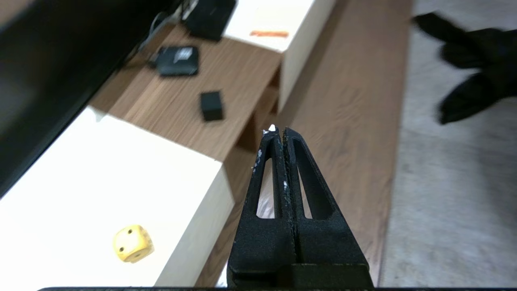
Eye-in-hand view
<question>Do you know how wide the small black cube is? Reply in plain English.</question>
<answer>roughly 0.045 metres</answer>
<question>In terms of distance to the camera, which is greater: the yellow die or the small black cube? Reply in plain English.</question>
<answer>The small black cube is the more distant one.</answer>
